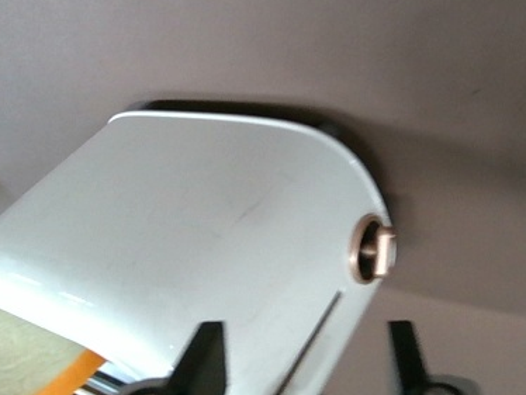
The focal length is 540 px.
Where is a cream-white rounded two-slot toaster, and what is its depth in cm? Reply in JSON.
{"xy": [183, 221], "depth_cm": 26.9}
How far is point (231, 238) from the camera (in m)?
0.26
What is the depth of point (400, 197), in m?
0.34
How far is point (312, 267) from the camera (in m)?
0.27
